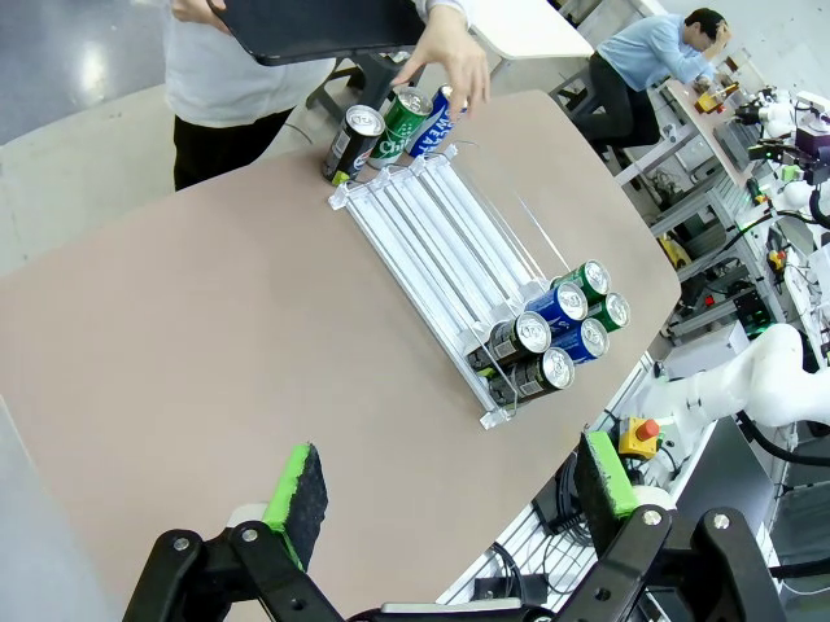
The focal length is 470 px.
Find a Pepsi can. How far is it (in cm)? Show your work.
Position in the image: (563, 305)
Endpoints: (549, 292), (572, 328)
Apparent size = √((572 − 549)² + (328 − 292)²) = 43 px
Physical size ≈ 5.4 cm
Distance from the camera = focal length × physical size ÷ apparent size = 470 × 5.4 ÷ 43 = 59.0 cm
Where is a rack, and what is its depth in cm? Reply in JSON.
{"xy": [450, 249], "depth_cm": 68.4}
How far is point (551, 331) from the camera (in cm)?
59.3
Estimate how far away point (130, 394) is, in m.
0.429
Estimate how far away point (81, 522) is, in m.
0.356
